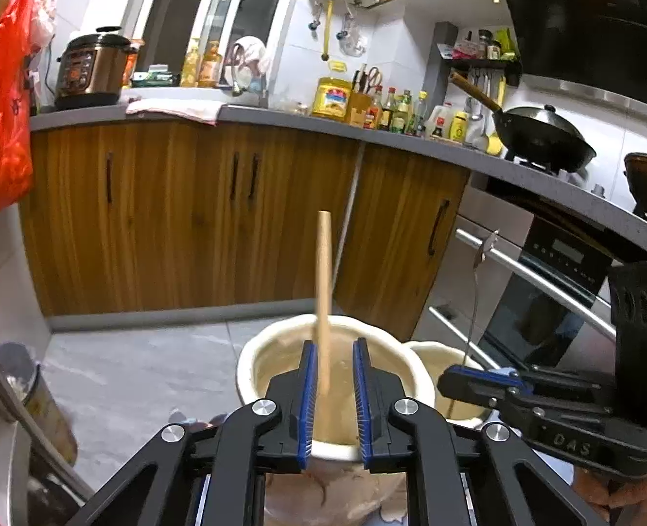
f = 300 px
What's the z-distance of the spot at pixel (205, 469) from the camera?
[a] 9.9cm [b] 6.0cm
[b] 6.0cm
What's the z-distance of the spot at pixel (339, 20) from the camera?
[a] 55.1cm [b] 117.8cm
[b] 117.8cm
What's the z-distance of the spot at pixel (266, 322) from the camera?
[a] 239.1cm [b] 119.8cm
[b] 119.8cm
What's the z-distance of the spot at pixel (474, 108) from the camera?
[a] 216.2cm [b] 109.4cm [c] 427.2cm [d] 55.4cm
[b] 109.4cm
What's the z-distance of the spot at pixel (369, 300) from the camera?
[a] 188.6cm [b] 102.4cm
[b] 102.4cm
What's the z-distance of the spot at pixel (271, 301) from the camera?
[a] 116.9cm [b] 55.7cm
[a] 116.9cm
